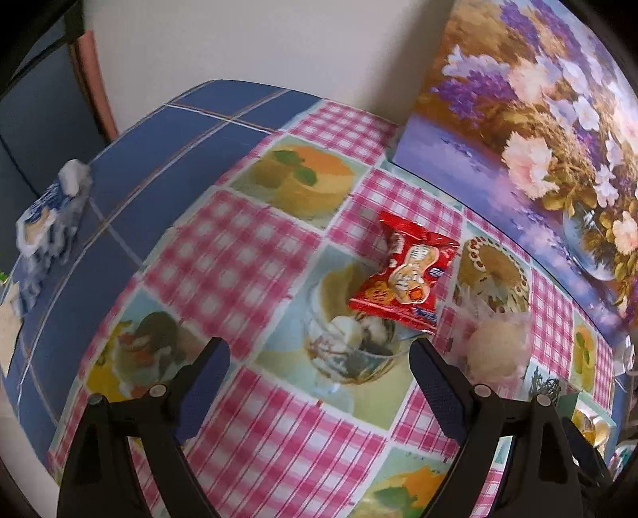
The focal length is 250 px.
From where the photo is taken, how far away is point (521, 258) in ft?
0.777

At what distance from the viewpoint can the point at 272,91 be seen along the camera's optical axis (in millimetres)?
348

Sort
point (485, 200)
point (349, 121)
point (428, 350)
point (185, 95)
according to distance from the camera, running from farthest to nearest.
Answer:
point (185, 95) > point (349, 121) > point (485, 200) > point (428, 350)

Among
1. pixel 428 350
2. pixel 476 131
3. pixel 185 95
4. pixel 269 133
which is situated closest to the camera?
pixel 428 350

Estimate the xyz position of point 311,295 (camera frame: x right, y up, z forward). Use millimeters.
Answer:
(-5, -17, 193)

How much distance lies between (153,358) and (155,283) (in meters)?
0.066

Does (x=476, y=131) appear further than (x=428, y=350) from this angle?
Yes

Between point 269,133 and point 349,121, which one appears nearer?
point 269,133

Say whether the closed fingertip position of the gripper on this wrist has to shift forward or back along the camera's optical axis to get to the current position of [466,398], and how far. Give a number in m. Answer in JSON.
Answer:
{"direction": "back", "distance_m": 0.067}

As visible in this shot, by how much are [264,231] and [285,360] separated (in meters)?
0.113

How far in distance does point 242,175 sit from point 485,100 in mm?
284

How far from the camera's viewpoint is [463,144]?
0.213 meters

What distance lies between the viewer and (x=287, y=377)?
16.4cm

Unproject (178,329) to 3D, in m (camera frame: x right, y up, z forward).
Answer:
(-0.112, -0.045, 0.170)

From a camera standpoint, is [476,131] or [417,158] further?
[417,158]

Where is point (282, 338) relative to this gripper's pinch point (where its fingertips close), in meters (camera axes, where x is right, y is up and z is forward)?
(-0.026, -0.014, 0.046)

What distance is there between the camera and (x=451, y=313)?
196 millimetres

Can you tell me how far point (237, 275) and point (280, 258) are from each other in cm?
3.9

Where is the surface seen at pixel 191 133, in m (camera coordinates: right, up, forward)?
(-0.185, 0.205, 0.279)

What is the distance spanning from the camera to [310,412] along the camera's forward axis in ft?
0.508

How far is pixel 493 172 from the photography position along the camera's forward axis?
21.3cm

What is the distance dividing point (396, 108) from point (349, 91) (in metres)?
0.082

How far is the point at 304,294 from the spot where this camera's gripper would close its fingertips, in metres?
0.066

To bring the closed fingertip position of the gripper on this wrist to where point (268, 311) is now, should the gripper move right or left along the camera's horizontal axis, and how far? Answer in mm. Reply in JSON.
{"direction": "left", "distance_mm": 37}

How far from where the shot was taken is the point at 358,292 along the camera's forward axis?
0.609 feet

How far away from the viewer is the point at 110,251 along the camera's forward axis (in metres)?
0.190

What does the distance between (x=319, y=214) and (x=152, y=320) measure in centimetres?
18.0
